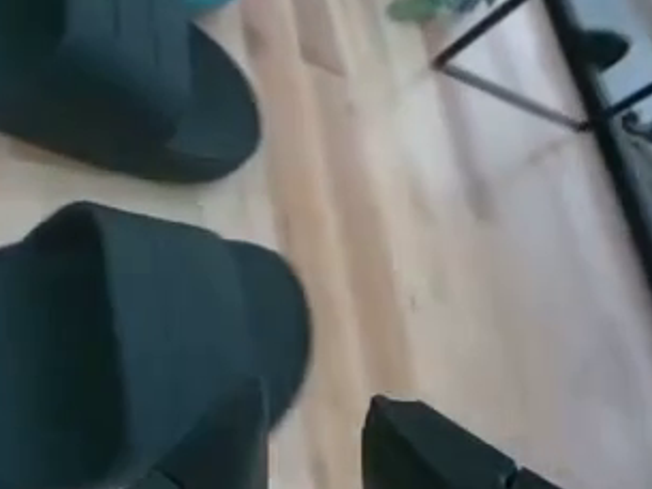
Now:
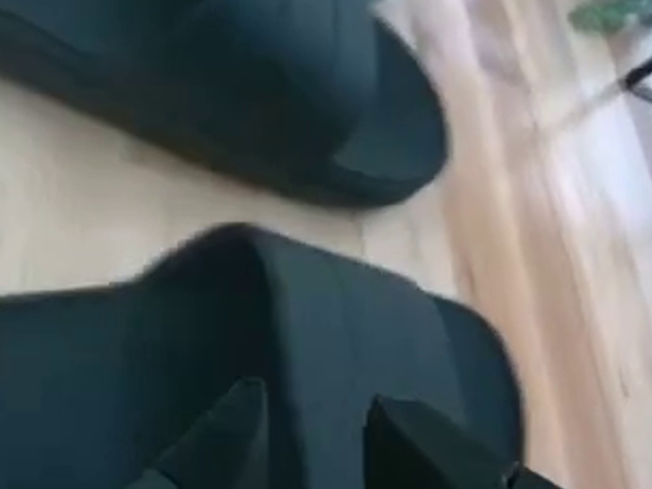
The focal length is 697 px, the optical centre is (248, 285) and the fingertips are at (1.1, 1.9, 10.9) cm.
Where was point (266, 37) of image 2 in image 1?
[101, 67]
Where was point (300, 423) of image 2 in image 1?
[122, 349]
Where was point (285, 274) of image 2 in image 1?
[111, 239]
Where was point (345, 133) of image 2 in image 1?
[172, 128]
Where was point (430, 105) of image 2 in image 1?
[246, 100]
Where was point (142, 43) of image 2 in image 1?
[15, 71]
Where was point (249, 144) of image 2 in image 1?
[100, 138]
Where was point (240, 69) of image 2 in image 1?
[86, 89]
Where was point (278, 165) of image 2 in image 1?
[124, 153]
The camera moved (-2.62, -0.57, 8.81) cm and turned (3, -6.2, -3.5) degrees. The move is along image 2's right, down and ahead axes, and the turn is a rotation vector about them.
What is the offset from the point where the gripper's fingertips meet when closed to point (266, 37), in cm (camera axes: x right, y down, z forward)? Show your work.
Match in image 1: (101, 67)
Lens distortion: small
Corrected for the turn = (101, 67) rotated by (-3, 6.2, 3.5) degrees = (192, 104)
Disparity in x = 192 - 266 = -74 px
Pixels from centre = 192 - 248 = -56 px
Depth = (focal length · move right - pixels from centre · move ahead) / disparity = (697 · (-2.62) - (-56) · 8.81) / (-74) = (-1826.14 - (-493.36)) / (-74) = -1332.78 / (-74) = 18.0 cm
Right of the camera = (x - centre x) · depth / focal length = (266 - 248) · 18.0 / 697 = 0.5 cm
Down from the camera = (y - centre y) · depth / focal length = (37 - 285) · 18.0 / 697 = -6.4 cm
From the fingertips = (right, down, depth) - fingertips = (0.5, -6.4, 18.0) - (1.1, 1.9, 10.9) = (-0.6, -8.3, 7.1) cm
Between the fingers? no
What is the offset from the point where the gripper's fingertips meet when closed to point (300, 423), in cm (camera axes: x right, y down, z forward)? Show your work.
Match in image 1: (122, 349)
Lens distortion: small
Corrected for the turn = (122, 349) rotated by (-3, 6.2, 3.5) degrees = (193, 379)
Disparity in x = 193 - 300 = -107 px
Pixels from centre = 193 - 248 = -55 px
Depth = (focal length · move right - pixels from centre · move ahead) / disparity = (697 · (-2.62) - (-55) · 8.81) / (-107) = (-1826.14 - (-484.55)) / (-107) = -1341.59 / (-107) = 12.5 cm
Right of the camera = (x - centre x) · depth / focal length = (300 - 248) · 12.5 / 697 = 0.9 cm
Down from the camera = (y - centre y) · depth / focal length = (423 - 285) · 12.5 / 697 = 2.5 cm
From the fingertips = (right, down, depth) - fingertips = (0.9, 2.5, 12.5) - (1.1, 1.9, 10.9) = (-0.2, 0.6, 1.6) cm
Between the fingers? maybe
